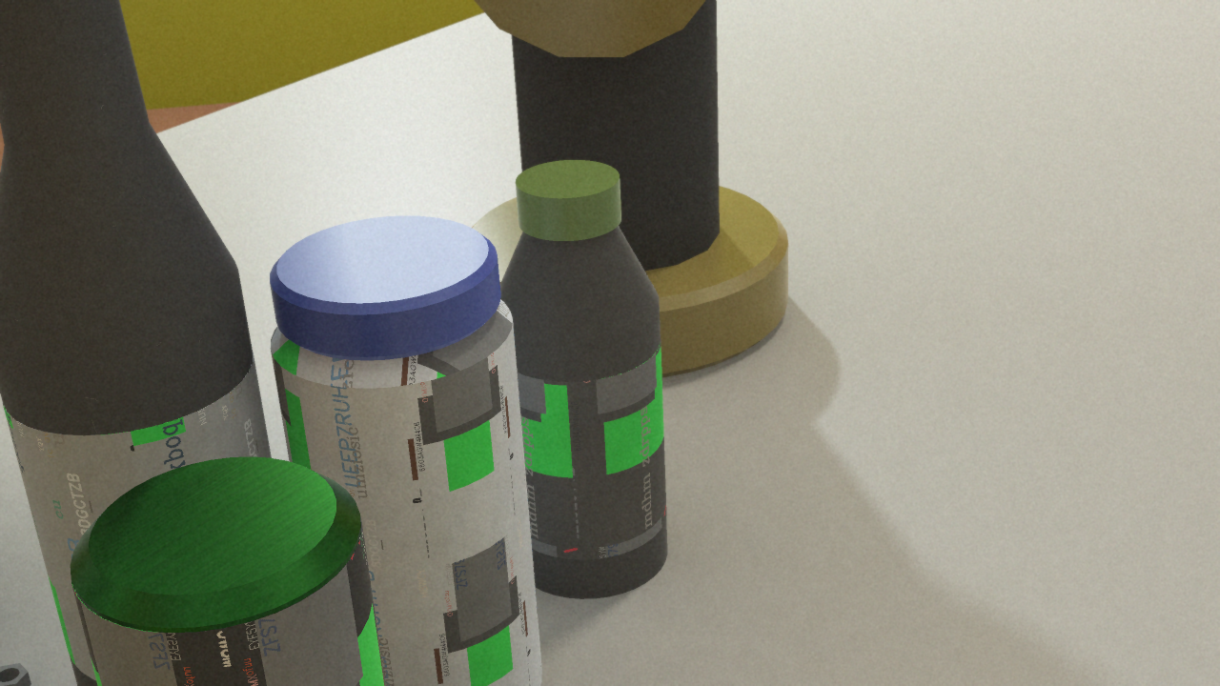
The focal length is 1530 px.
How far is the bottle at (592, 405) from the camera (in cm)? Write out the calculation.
Physical size ≈ 13.6 cm
Edges: (563, 160), (615, 594)
Size in pixels = √((615 − 563)² + (594 − 160)²) = 437 px
Distance from the camera = focal length × physical size / size in pixels = 1530 × 13.6 / 437 = 47.6 cm
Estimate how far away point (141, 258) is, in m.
0.343
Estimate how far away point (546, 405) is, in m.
0.446
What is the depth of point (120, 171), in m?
0.340
